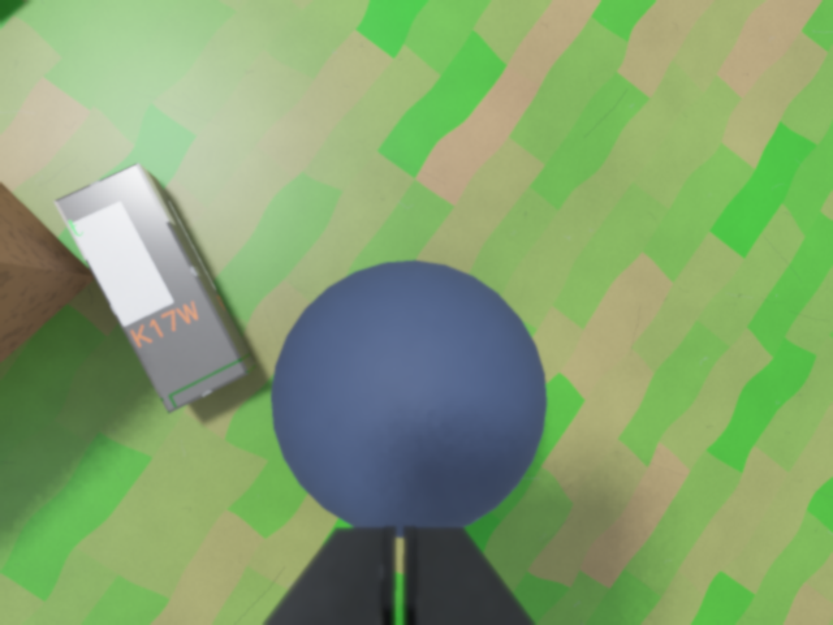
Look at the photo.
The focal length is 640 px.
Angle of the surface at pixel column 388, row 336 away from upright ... 54°
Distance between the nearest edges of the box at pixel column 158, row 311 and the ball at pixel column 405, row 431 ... 0.009m
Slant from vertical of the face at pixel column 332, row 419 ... 53°
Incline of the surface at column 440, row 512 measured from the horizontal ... 38°
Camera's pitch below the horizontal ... 81°
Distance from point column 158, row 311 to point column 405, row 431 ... 0.076m
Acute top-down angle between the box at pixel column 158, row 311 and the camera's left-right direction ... 63°
